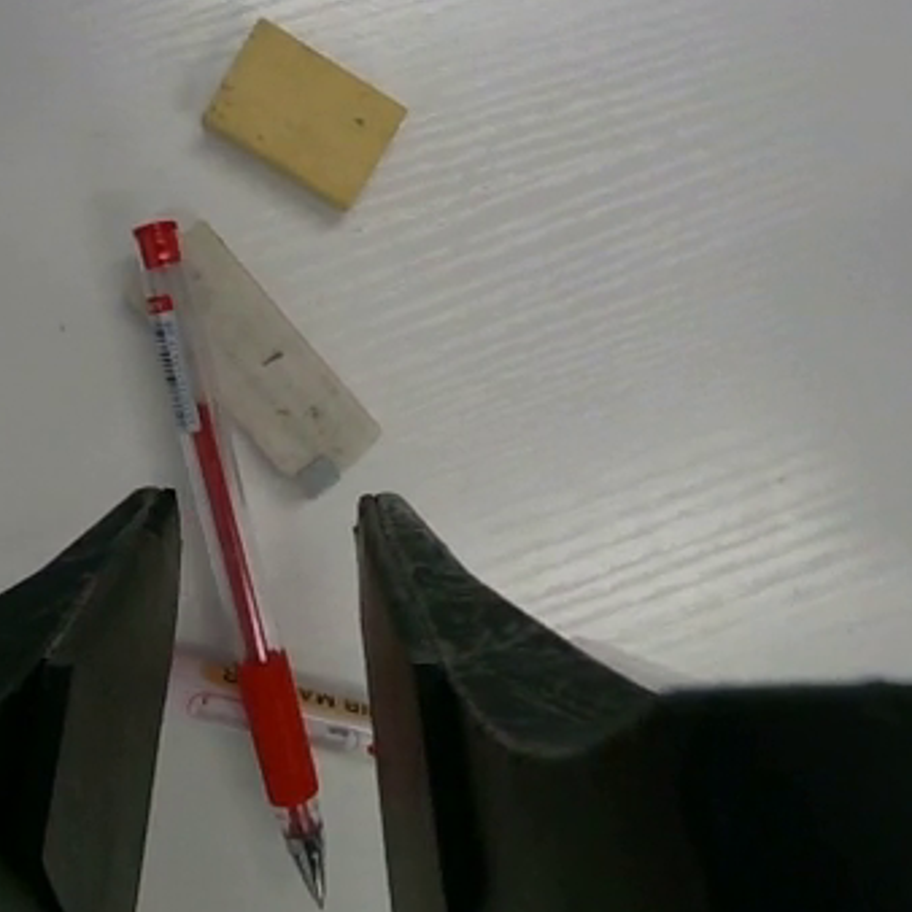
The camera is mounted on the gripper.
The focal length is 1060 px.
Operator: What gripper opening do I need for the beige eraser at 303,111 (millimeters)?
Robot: 22 millimeters.
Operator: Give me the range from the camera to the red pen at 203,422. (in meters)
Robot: 0.20 meters.
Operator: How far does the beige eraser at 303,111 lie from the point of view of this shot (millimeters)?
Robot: 192 millimeters.
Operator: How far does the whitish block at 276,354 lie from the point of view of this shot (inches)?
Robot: 8 inches.
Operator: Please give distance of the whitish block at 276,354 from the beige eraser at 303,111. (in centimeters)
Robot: 4 centimeters.
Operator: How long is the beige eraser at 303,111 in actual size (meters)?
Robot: 0.03 meters.
